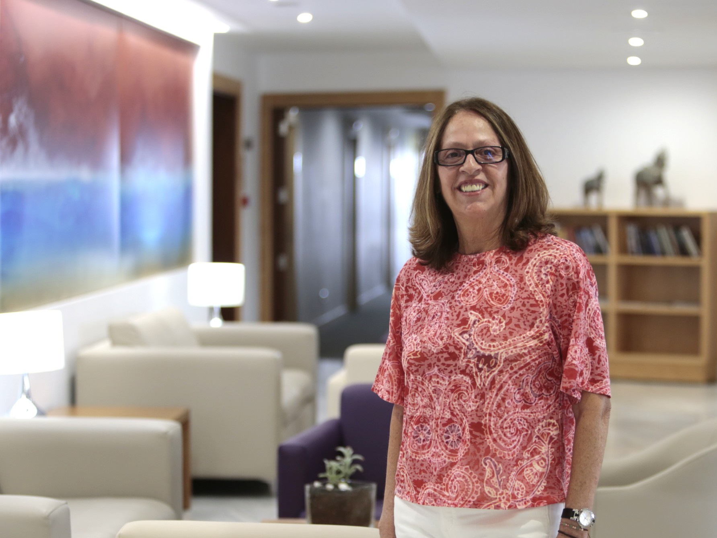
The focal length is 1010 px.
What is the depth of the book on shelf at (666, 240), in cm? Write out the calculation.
Opposite edges: (663, 224), (672, 255)
Physical span ≈ 28.4 cm
Span in pixels = sqrt((672 - 663)^2 + (255 - 224)^2) = 32 px
Depth = focal length * physical span / span in pixels = 1010 * 28.4 / 32 = 896.4 cm
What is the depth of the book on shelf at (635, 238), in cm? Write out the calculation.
Opposite edges: (631, 223), (635, 254)
Physical span ≈ 27.6 cm
Span in pixels = sqrt((635 - 631)^2 + (254 - 223)^2) = 31 px
Depth = focal length * physical span / span in pixels = 1010 * 27.6 / 31 = 899.2 cm
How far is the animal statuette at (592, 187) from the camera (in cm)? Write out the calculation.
Opposite edges: (599, 169), (599, 207)
Physical span ≈ 32.8 cm
Span in pixels = 207 - 169 = 38 px
Depth = focal length * physical span / span in pixels = 1010 * 32.8 / 38 = 871.8 cm
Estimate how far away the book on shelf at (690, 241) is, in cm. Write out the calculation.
Opposite edges: (681, 225), (697, 257)
Physical span ≈ 30.2 cm
Span in pixels = sqrt((697 - 681)^2 + (257 - 225)^2) = 36 px
Depth = focal length * physical span / span in pixels = 1010 * 30.2 / 36 = 847.3 cm
